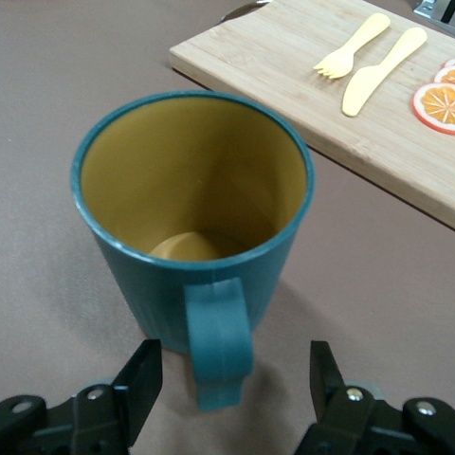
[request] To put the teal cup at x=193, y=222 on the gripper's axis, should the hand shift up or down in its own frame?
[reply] up
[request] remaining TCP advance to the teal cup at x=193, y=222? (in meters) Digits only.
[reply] 0.057
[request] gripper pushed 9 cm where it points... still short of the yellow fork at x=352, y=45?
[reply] yes
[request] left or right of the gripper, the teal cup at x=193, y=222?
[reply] left
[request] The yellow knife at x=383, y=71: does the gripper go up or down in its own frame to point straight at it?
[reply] up
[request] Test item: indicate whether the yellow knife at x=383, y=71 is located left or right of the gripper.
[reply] right
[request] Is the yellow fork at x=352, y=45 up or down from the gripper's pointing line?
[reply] up
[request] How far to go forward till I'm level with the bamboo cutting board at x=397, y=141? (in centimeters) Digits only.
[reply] 11.9
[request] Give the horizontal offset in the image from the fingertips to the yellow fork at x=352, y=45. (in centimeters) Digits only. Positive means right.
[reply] +9.6
